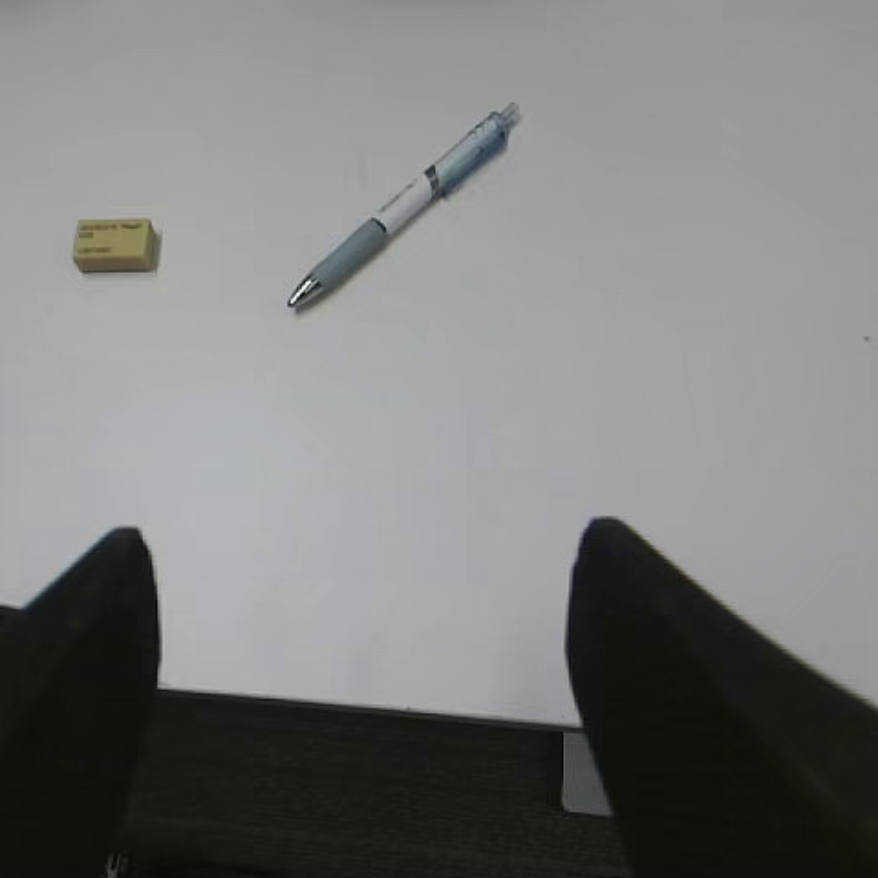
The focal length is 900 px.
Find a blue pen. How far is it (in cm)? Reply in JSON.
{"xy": [405, 202], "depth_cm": 38.9}
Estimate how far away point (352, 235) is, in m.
0.394
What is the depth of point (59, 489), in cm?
34.8
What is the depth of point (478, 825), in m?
0.982
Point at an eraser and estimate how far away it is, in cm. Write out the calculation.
Location: (117, 244)
Edges: (74, 246), (160, 246)
Size in the image = 160 - 74 = 86 px
Actual size: about 3.6 cm
Distance from the camera = focal length * actual size / size in the image = 900 * 3.6 / 86 = 37.7 cm
